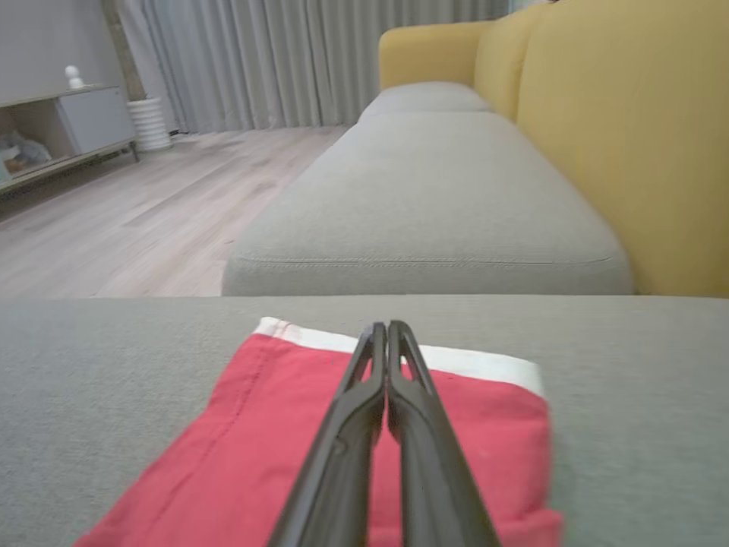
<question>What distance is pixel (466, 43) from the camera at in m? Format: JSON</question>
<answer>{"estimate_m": 2.270}</answer>
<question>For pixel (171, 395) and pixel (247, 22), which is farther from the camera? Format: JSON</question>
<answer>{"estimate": "pixel (247, 22)"}</answer>
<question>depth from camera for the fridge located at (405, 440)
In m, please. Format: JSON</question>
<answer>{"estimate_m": null}</answer>
